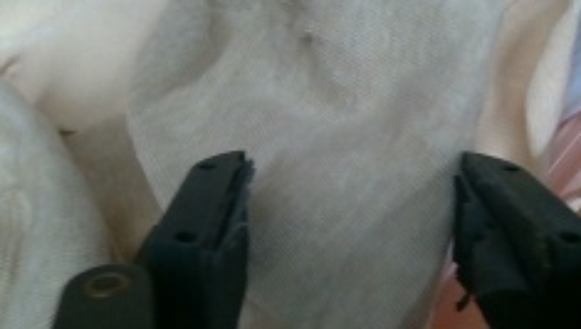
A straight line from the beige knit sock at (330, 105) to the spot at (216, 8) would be 3.8 cm long.
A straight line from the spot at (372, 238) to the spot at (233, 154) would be 3.0 cm long.
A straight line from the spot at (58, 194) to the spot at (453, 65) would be 8.2 cm long.
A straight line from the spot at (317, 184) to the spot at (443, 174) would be 2.2 cm long.
